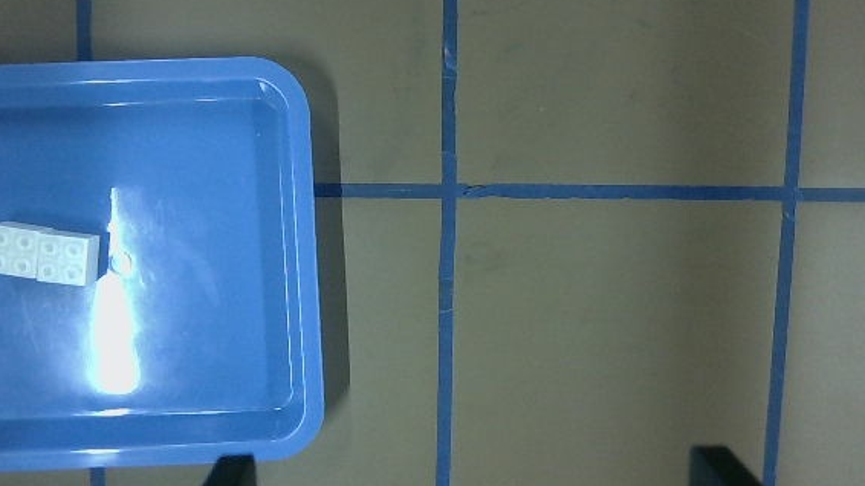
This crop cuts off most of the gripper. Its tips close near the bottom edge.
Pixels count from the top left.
What side-to-side motion aligns the claw with the tray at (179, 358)?
left by 17.9cm

Measure how far the block at (68, 254) is from the gripper's fingertips.
39.5cm

How much further along its pointing direction must the tool tip go to reach the level of the tray?
33.1cm

